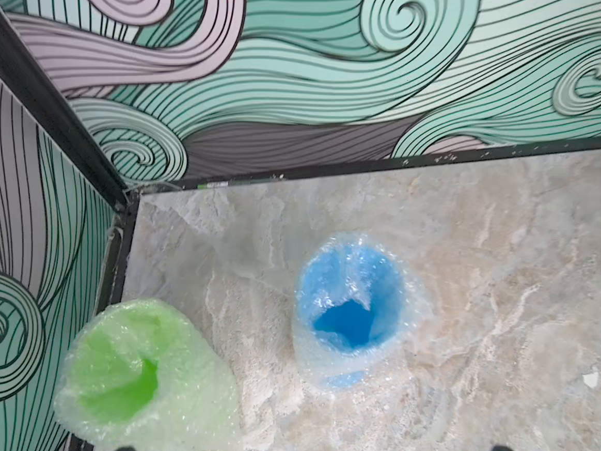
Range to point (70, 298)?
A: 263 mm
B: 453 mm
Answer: B
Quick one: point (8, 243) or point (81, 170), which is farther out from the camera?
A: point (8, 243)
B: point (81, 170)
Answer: B
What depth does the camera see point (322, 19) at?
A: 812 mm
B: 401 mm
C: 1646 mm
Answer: B
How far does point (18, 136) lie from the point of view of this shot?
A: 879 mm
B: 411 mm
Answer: B
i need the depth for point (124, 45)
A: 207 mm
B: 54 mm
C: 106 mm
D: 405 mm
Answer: D
